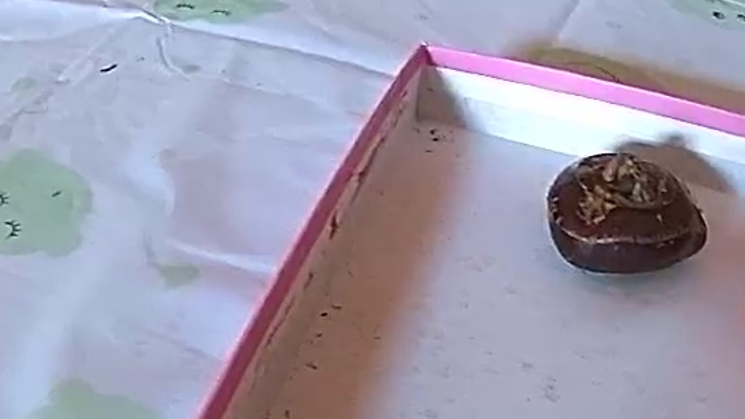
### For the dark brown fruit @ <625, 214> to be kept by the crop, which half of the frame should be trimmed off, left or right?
Left

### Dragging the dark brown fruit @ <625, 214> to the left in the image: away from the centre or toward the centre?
Toward the centre

